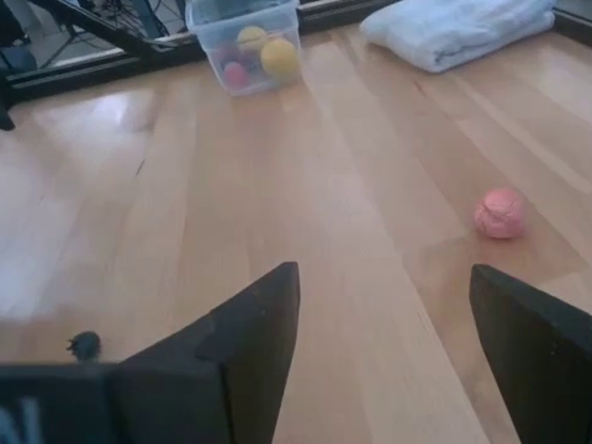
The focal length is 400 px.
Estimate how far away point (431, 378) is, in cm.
18.5
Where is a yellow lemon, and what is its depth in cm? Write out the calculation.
Pixel: (280, 61)
Edge pixels: (279, 38), (279, 79)
Apparent span = 79 - 38 = 41 px
Actual span ~ 4.4 cm
Distance from the camera = focal length * actual span / apparent span = 400 * 4.4 / 41 = 42.9 cm
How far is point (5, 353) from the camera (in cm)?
23.4
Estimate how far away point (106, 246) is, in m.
0.296
